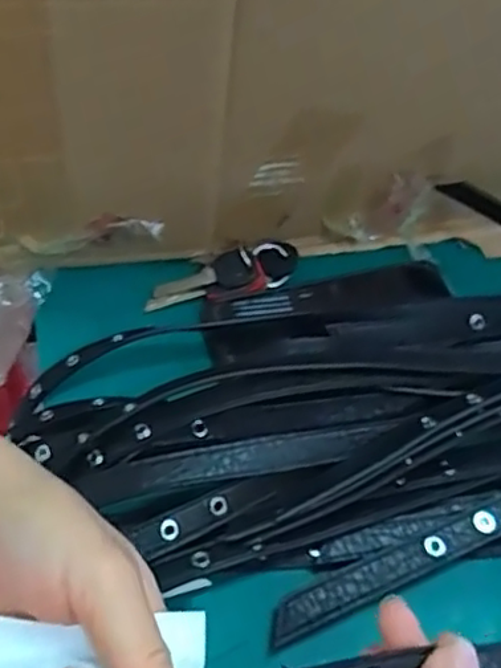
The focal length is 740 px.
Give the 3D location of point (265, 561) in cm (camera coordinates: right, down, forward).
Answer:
(0.8, 12.1, 40.7)

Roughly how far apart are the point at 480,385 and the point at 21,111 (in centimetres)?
29.9

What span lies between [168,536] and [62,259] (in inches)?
7.87

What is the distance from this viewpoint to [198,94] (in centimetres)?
39.2

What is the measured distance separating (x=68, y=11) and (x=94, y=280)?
0.692 feet

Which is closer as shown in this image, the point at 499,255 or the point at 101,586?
the point at 101,586

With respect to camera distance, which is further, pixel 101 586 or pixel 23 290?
pixel 23 290

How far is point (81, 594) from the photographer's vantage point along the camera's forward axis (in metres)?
0.243

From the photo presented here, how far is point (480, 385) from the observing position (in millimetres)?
438

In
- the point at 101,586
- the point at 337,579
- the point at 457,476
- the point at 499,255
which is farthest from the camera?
the point at 499,255

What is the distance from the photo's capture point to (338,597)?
15.28 inches

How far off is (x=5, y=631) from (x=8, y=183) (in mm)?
253

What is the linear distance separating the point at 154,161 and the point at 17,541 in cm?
24.8

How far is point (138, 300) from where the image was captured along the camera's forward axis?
0.493m

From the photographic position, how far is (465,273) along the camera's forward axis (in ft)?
1.765

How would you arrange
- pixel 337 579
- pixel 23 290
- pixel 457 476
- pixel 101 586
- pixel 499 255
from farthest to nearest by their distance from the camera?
pixel 499 255 → pixel 23 290 → pixel 457 476 → pixel 337 579 → pixel 101 586

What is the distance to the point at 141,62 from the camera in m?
0.364

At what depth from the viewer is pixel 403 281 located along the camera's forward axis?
553 millimetres

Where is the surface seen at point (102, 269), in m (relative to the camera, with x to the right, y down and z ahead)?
(-0.102, -0.045, 0.503)

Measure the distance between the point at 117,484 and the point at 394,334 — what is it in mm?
184

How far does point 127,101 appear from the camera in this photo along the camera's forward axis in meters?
0.386

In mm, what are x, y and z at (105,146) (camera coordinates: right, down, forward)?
(-83, -107, 411)

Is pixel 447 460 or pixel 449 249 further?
pixel 449 249
